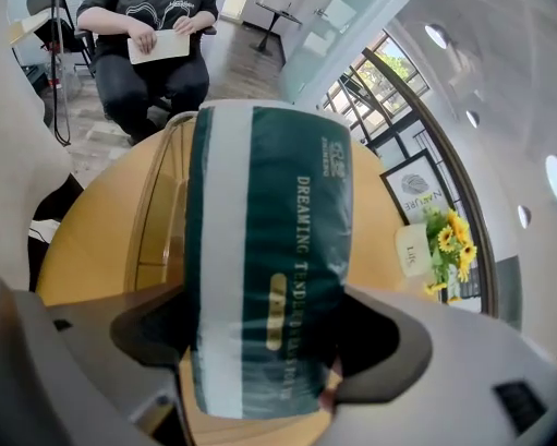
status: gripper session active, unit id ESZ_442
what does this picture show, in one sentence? a close-up view of a gripper holding a wrapped packet above a wooden table in a bright room with a person seated nearby.
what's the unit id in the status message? ESZ_442
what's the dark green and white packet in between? the gripper's jaws
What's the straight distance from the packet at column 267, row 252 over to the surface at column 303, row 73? ~1734 mm.
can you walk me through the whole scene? a gripper is holding a packet over a light wooden table, with a clear tray-like container behind it. yellow flowers and a framed sign stand on the right side of the table. someone in dark clothes is sitting in the background, and there are windows and ceiling lights off to the right.
